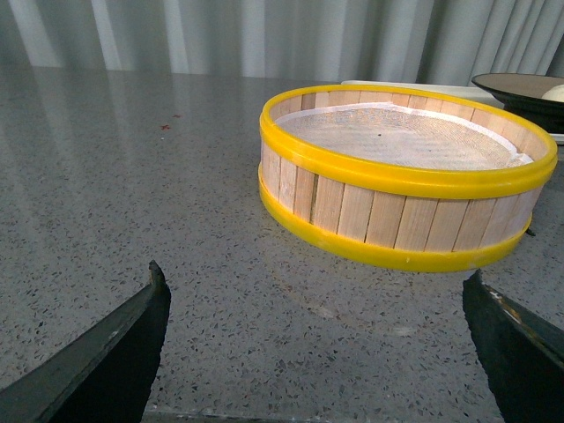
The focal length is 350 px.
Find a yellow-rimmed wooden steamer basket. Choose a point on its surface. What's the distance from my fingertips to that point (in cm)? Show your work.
Where the fingertips would meet: pixel (312, 291), depth ≈ 10.2 cm
Yellow-rimmed wooden steamer basket: pixel (406, 218), depth ≈ 20.0 cm
Forward = object depth - fingertip depth = 20.0 - 10.2 = 9.8 cm
Right of the fingertips ≈ 6.2 cm
Down from the fingertips ≈ -2.1 cm
Distance = √(forward² + right² + down²) = √(9.8² + 6.2² + (-2.1)²) = 11.8 cm
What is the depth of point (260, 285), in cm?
20.2
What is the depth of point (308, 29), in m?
0.704
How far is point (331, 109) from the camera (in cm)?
36.6
